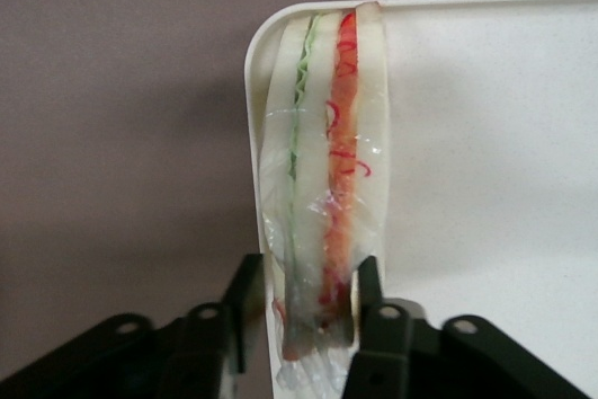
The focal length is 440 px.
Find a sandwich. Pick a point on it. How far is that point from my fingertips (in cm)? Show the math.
Where the fingertips would meet: pixel (311, 276), depth ≈ 16.3 cm
Sandwich: pixel (324, 153), depth ≈ 15.8 cm
Ahead = object depth − fingertip depth = 15.8 − 16.3 = -0.5 cm
Right of the fingertips ≈ 0.5 cm
Down from the fingertips ≈ -4.6 cm
Total distance = √(ahead² + right² + down²) = √((-0.5)² + 0.5² + (-4.6)²) = 4.7 cm
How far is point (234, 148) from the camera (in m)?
0.242
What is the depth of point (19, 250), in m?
0.277
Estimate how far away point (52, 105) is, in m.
0.251
